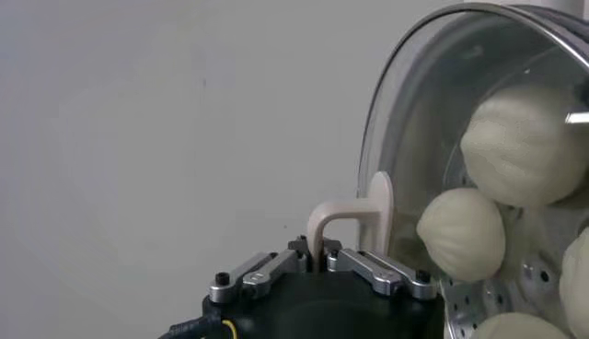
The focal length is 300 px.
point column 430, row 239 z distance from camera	0.25 m
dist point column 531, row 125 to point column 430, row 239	0.12 m
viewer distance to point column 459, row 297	0.28 m
